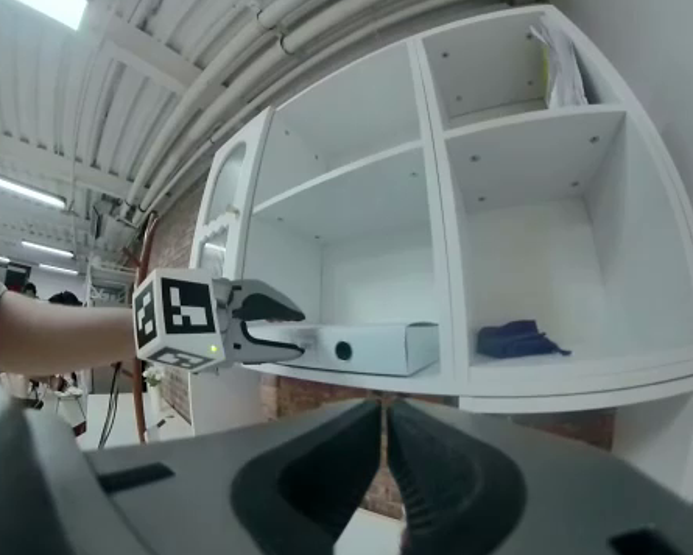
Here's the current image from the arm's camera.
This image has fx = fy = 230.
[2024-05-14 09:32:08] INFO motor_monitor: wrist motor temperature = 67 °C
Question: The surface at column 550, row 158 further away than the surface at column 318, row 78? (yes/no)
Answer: no

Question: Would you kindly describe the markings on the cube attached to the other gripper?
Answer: Black and white square marker patterns

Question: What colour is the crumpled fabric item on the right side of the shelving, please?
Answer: It is dark blue.

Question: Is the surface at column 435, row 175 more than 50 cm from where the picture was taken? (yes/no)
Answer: no

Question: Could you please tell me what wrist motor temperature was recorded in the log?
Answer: The recorded wrist motor temperature was 67 °C.

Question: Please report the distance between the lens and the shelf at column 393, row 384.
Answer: roughly 25.4 cm

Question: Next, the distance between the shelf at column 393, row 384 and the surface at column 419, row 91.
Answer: roughly 43.0 cm

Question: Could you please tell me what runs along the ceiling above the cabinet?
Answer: Pipes

